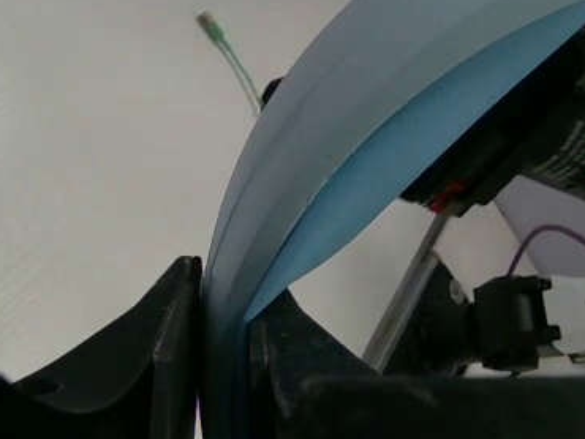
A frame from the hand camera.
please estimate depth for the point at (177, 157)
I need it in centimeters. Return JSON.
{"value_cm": 51.7}
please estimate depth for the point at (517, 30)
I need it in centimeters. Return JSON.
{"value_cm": 10.3}
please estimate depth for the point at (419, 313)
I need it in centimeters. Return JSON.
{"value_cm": 68.5}
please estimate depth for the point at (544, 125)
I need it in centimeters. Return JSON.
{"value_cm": 26.0}
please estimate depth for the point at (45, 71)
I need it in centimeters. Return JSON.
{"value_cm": 44.6}
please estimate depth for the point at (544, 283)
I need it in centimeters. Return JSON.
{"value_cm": 59.2}
